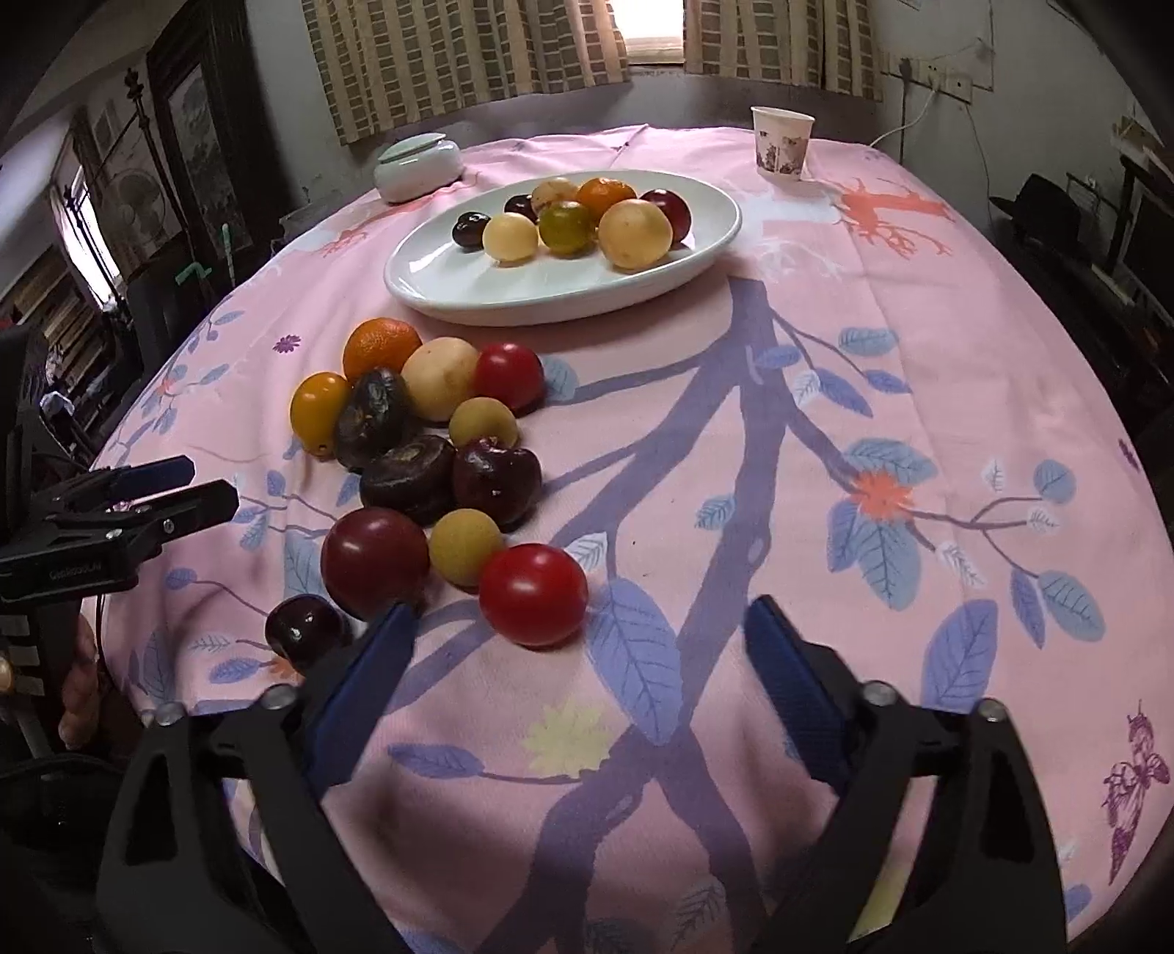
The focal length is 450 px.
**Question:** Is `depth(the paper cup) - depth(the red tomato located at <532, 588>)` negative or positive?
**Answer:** positive

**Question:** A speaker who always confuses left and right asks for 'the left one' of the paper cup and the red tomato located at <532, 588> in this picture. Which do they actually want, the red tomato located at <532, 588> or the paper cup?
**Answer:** the paper cup

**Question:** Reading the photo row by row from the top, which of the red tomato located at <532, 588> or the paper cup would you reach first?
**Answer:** the paper cup

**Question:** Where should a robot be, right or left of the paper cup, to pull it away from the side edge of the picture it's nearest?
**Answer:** left

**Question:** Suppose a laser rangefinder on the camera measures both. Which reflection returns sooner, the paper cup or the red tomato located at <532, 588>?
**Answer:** the red tomato

